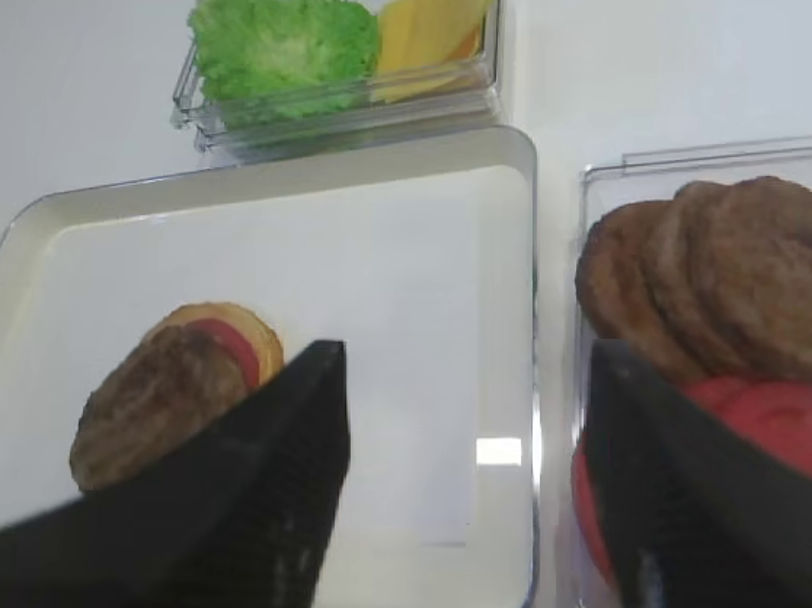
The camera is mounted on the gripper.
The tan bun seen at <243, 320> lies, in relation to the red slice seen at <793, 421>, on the left side of it in the image.
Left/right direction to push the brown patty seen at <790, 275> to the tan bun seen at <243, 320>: left.
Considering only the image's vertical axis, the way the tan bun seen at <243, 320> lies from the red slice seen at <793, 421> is up.
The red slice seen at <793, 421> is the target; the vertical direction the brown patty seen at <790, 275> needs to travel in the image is down.
